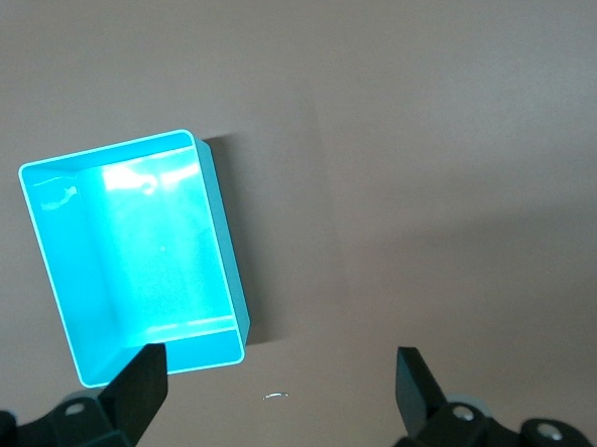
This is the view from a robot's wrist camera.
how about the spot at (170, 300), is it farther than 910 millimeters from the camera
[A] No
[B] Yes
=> A
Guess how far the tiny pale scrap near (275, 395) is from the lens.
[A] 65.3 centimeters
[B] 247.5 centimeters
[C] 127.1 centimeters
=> A
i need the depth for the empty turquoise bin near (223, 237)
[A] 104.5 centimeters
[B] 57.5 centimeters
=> B
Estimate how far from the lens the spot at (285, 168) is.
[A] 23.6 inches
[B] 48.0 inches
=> A
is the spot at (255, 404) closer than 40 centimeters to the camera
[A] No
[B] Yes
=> A
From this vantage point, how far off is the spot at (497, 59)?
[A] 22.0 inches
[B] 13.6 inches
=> A
